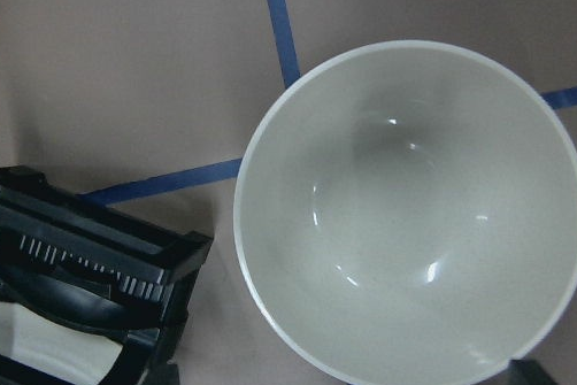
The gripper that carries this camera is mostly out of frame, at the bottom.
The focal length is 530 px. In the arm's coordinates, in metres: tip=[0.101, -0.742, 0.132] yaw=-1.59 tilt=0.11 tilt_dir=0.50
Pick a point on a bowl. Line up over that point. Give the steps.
Bowl: pixel (412, 200)
Spot straight below the gripper: (336, 284)
Error right in the image ≈ 0.043 m
Error up in the image ≈ 0.044 m
Image right, in the arm's axes = (cos(yaw), sin(yaw)) = (cos(-1.59), sin(-1.59)) = (-0.019, -1.000)
Image up, in the arm's axes = (-sin(yaw), cos(yaw)) = (1.000, -0.019)
Move = error right × image right + error up × image up = 0.043 × (-0.019, -1.000) + 0.044 × (1.000, -0.019) = (0.043, -0.044) m
Goal = tip + move = (0.101, -0.742) + (0.043, -0.044) = (0.144, -0.786) m
Length of the move = √(0.043² + (-0.044)²) = 0.062 m
Already lined up (within 0.02 m)? 0.062 ≥ 0.02, so no
